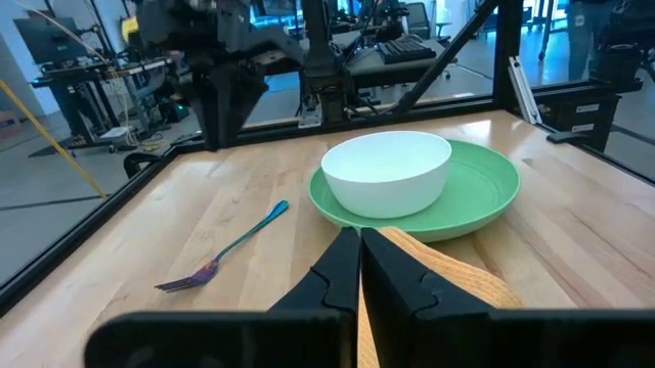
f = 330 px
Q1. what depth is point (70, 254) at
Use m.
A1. Estimated at 0.426 m.

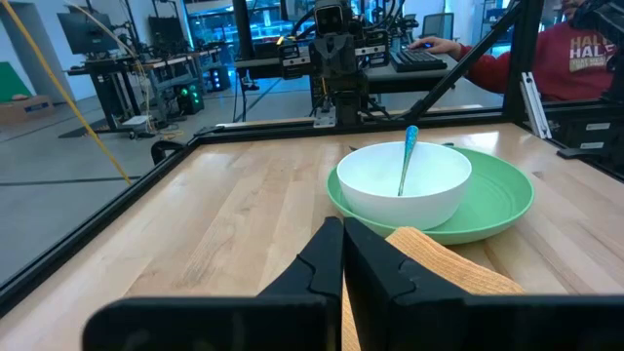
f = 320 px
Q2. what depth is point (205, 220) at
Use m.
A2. Estimated at 0.443 m.

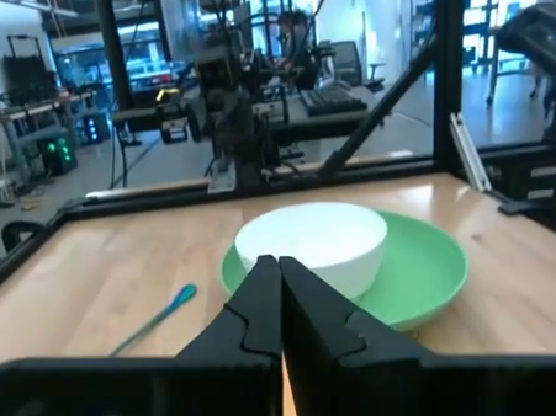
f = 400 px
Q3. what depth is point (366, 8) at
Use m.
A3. Estimated at 3.665 m.

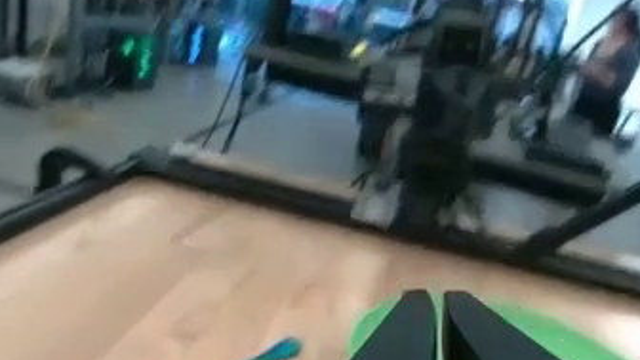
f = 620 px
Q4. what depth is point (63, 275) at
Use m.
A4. Estimated at 0.541 m.

